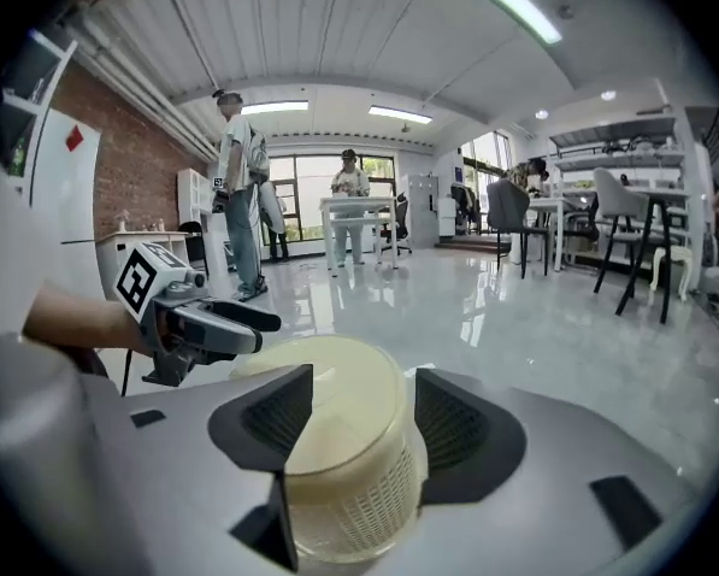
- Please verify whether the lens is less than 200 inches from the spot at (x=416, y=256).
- yes
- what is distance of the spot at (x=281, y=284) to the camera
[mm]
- The spot at (x=281, y=284) sits about 1762 millimeters away.
